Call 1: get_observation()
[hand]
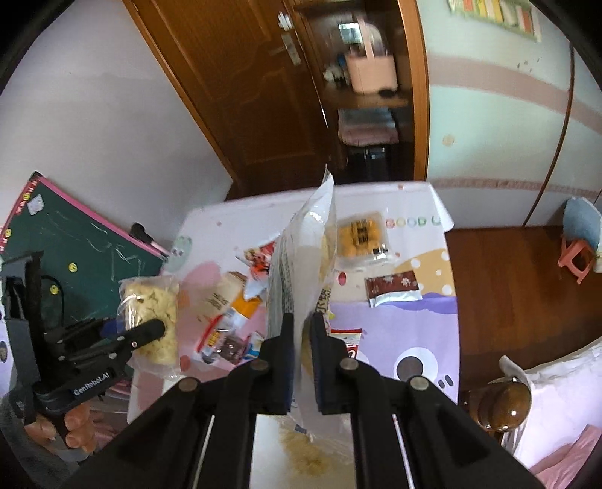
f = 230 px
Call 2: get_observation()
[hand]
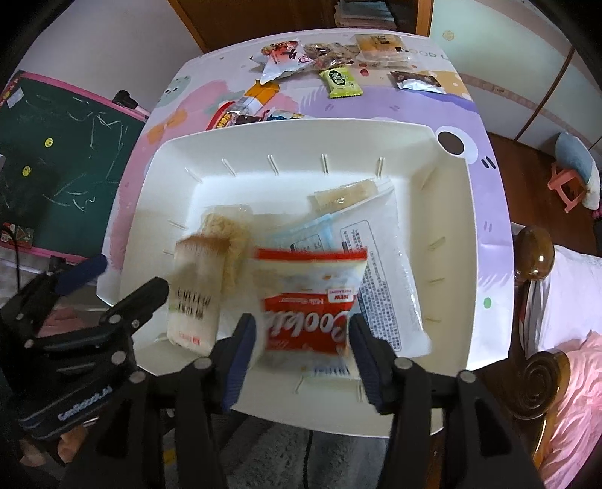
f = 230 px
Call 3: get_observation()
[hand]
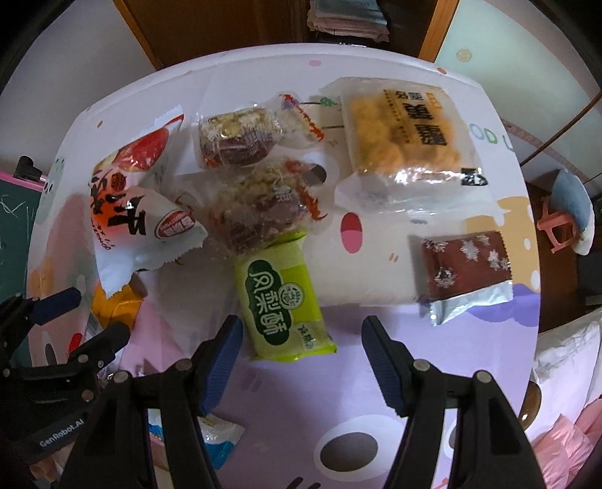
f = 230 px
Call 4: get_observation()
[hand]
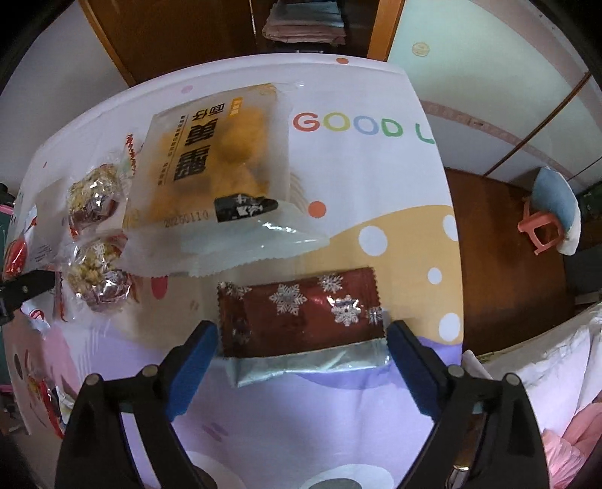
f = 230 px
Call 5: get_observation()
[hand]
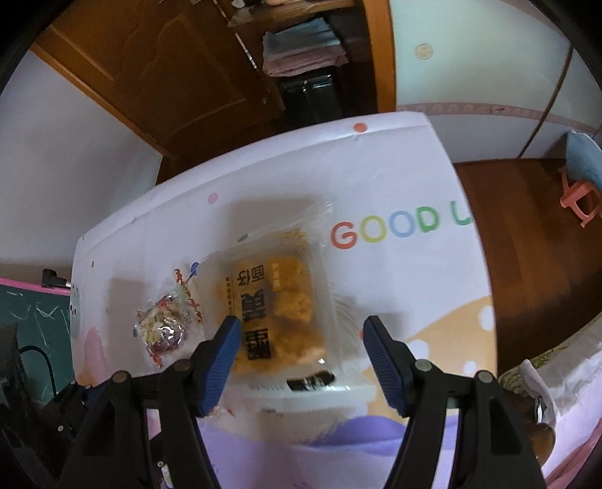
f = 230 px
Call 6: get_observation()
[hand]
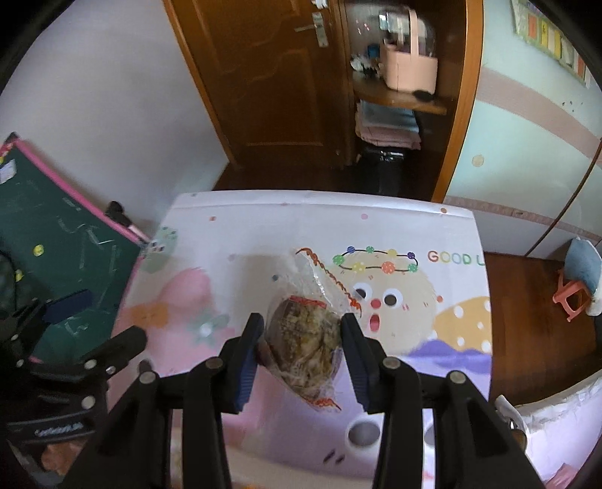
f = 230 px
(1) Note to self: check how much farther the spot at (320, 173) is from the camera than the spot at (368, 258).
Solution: around 1.087m
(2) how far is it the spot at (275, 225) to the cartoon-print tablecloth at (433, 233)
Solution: around 0.271m
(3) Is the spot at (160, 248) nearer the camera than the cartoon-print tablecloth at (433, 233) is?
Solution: no
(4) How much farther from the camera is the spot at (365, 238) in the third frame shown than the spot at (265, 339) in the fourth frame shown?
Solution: 0.034m
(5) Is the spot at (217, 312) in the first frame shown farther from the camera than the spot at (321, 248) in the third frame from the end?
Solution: yes
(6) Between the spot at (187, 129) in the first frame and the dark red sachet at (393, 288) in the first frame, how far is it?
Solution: around 1.525m
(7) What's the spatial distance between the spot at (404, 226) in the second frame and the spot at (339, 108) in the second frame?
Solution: around 0.190m
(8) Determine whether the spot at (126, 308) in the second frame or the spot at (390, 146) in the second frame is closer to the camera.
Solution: the spot at (126, 308) in the second frame
